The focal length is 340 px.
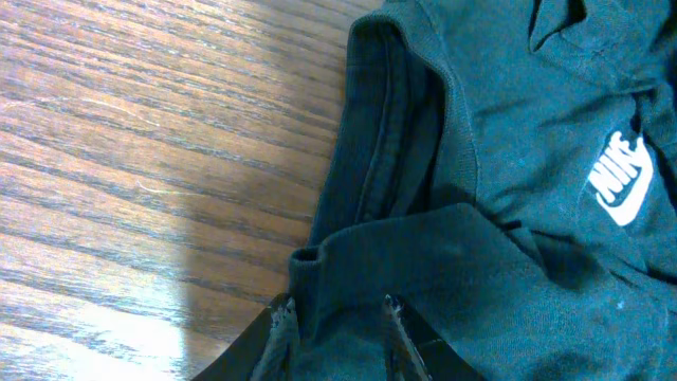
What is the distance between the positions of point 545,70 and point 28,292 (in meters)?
0.19

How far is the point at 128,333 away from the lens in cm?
10.4

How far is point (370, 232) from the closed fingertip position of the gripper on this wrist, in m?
0.03

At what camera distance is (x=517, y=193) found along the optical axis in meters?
0.12

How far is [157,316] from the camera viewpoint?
0.346 ft

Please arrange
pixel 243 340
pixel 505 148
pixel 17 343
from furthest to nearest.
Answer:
pixel 505 148
pixel 17 343
pixel 243 340

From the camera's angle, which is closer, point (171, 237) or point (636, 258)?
point (171, 237)

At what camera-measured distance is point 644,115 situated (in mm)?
139

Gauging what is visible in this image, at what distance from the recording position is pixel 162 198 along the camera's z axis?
0.358ft

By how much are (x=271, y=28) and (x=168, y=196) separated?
6.8cm

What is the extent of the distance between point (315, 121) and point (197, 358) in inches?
3.40

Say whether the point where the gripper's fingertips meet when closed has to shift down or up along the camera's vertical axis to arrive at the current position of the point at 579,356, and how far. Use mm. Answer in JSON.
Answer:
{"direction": "down", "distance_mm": 20}

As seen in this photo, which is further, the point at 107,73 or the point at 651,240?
the point at 651,240

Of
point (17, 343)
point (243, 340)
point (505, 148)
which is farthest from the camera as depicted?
point (505, 148)

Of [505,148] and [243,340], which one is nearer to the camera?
[243,340]

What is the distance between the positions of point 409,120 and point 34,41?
0.401 ft

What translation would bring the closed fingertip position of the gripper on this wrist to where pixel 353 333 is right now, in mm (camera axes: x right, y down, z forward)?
(5, 10, 11)

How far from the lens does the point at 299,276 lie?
0.343ft

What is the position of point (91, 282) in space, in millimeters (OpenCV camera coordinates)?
(-76, 27, 103)

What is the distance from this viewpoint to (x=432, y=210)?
11.8 cm

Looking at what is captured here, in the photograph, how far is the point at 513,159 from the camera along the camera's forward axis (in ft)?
0.42

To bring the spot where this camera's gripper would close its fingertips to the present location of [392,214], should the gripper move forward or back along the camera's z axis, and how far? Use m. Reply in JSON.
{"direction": "forward", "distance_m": 0.022}

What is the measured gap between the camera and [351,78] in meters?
0.12

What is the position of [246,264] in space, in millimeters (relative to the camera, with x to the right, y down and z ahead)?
(-31, 24, 113)

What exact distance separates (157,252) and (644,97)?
193mm

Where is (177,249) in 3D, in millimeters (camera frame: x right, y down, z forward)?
(-52, 18, 109)

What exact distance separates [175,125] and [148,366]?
0.248 feet
